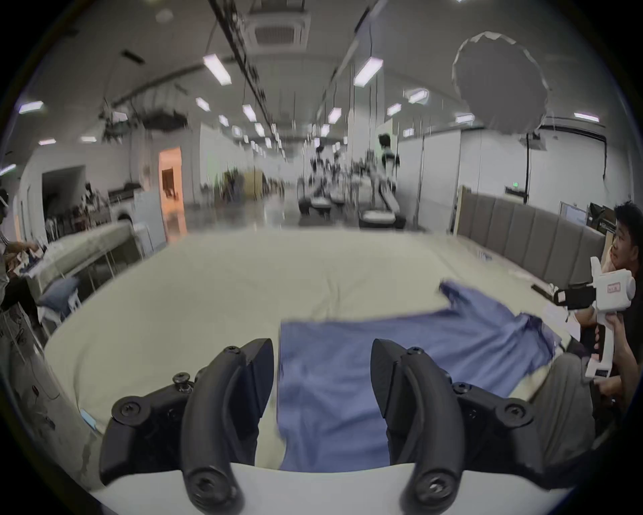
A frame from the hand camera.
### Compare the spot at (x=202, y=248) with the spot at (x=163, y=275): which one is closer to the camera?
the spot at (x=163, y=275)

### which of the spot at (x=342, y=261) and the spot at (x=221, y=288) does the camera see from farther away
the spot at (x=342, y=261)

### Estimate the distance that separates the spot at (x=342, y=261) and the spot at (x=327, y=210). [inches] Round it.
134in

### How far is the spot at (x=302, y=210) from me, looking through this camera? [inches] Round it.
156in

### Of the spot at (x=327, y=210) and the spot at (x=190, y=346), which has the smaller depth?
the spot at (x=190, y=346)

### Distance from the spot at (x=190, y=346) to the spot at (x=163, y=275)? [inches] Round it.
17in

